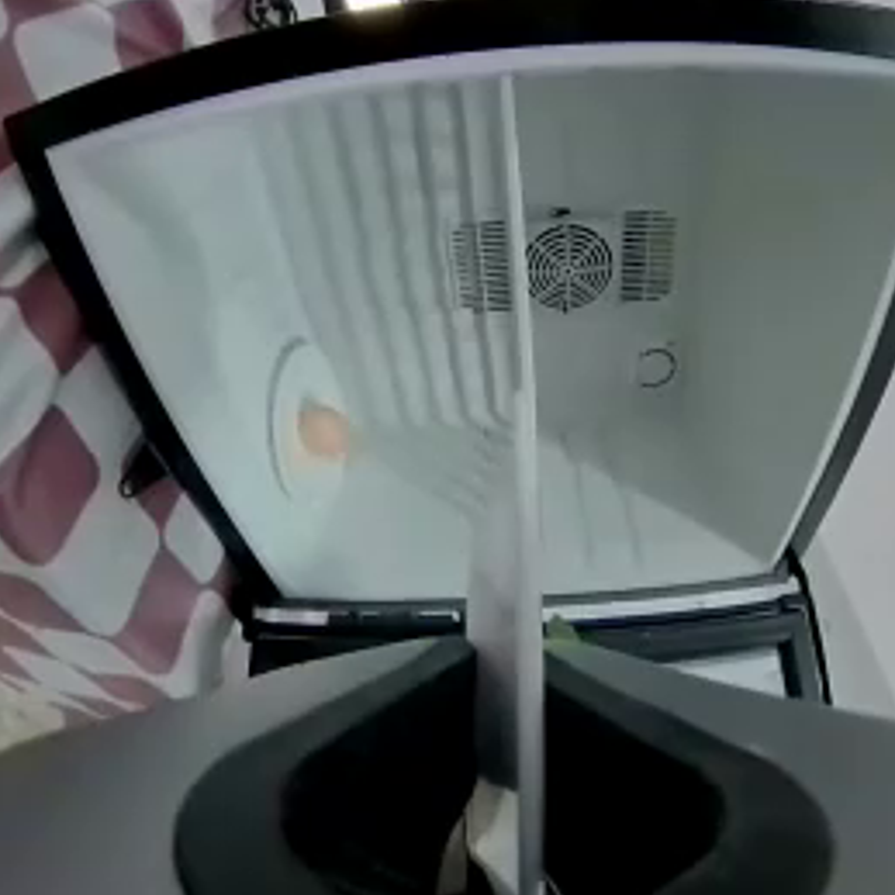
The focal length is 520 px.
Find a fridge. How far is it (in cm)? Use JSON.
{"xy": [637, 229], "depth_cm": 42.6}
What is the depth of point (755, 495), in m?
0.392
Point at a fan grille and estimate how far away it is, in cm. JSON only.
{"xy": [568, 260], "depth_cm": 43.0}
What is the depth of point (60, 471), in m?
0.244
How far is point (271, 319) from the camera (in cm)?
40.3
